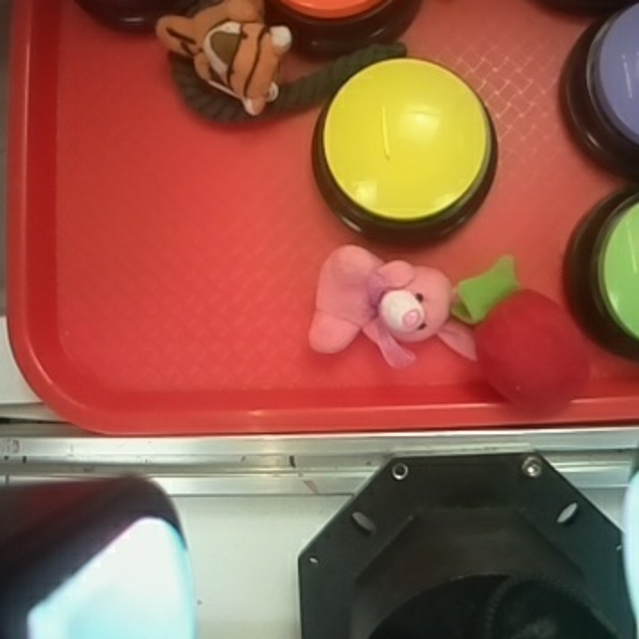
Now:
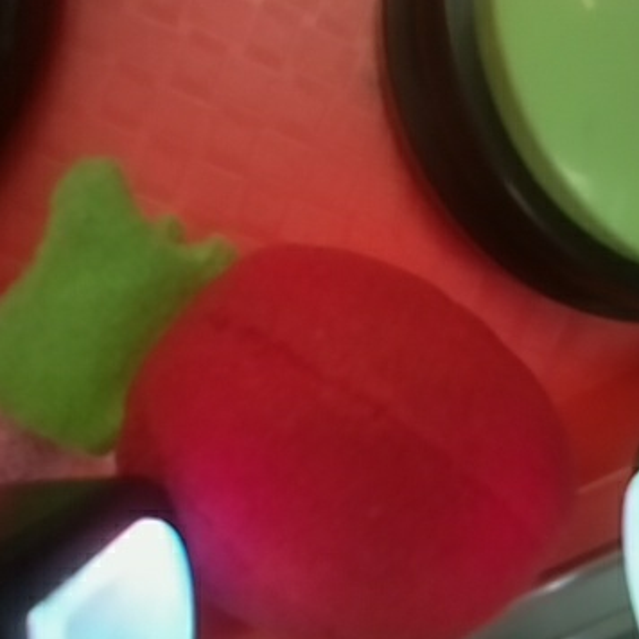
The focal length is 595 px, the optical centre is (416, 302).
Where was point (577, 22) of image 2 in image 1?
[631, 264]
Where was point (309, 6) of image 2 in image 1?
[556, 227]
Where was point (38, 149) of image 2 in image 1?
[460, 239]
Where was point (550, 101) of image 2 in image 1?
[618, 280]
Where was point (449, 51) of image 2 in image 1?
[596, 259]
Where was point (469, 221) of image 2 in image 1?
[583, 308]
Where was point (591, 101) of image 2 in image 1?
[629, 284]
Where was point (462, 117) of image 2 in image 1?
[593, 277]
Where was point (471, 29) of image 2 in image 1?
[604, 256]
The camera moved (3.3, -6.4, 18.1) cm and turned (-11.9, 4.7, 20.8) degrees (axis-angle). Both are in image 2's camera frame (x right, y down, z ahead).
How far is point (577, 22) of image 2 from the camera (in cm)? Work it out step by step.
Same point in image 1: (631, 264)
Lens distortion: too large to triangulate
Depth ≈ 6.2 cm
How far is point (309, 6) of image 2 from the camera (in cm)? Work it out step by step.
Same point in image 1: (556, 227)
Lens distortion: too large to triangulate
Depth ≈ 8.8 cm
